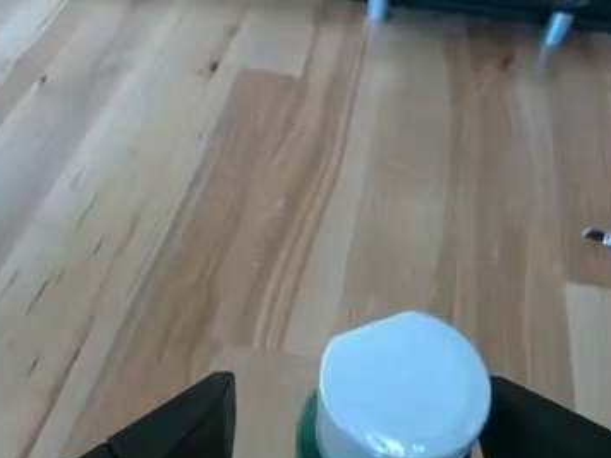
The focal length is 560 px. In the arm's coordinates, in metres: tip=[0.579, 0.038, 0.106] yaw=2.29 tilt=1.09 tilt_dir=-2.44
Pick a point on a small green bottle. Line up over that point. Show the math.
Small green bottle: pixel (390, 450)
Where the gripper would land: (360, 409)
Gap right in the image ≈ 0.001 m
Gap up in the image ≈ -0.020 m
Image right, in the arm's axes = (cos(yaw), sin(yaw)) = (cos(2.29), sin(2.29)) = (-0.659, 0.752)
Image up, in the arm's axes = (-sin(yaw), cos(yaw)) = (-0.752, -0.659)
Move = gap right × image right + gap up × image up = 0.001 × (-0.659, 0.752) + (-0.020) × (-0.752, -0.659) = (0.014, 0.014) m
New position = tip + move = (0.579, 0.038) + (0.014, 0.014) = (0.593, 0.052) m
Length of the move = √(0.014² + 0.014²) = 0.01980 m
Lined up before the move (within 0.02 m)? 0.01980 < 0.02, so yes
